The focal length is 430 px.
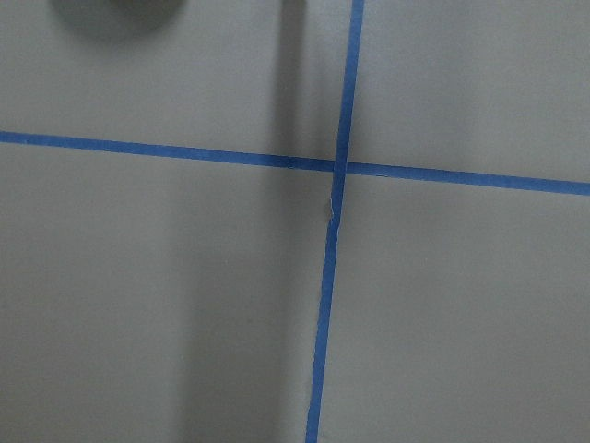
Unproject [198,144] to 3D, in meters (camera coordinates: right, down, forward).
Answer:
(-0.085, -0.066, 0.371)

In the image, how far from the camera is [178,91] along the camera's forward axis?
0.37m

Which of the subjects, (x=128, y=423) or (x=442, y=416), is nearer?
(x=442, y=416)

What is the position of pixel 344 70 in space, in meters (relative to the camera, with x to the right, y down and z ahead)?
(0.041, -0.126, 0.361)

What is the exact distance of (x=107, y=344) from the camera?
37.4cm

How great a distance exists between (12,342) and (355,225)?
0.32 meters

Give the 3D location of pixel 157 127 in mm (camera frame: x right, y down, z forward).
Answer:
(-122, -81, 375)

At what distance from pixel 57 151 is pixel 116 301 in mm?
145

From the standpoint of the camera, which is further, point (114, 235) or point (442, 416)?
point (114, 235)

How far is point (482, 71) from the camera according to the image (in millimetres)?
350

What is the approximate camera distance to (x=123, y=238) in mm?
375

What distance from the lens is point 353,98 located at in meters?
0.36

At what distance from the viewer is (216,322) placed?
0.37 m

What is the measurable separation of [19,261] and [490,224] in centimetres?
41.0

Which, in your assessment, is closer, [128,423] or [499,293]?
[499,293]

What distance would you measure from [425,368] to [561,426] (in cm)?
11.5

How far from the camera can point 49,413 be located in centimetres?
37.7

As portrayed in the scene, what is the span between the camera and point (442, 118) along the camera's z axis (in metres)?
0.35

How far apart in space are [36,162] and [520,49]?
42.9cm

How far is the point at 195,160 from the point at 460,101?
0.23 meters

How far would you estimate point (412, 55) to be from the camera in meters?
0.36
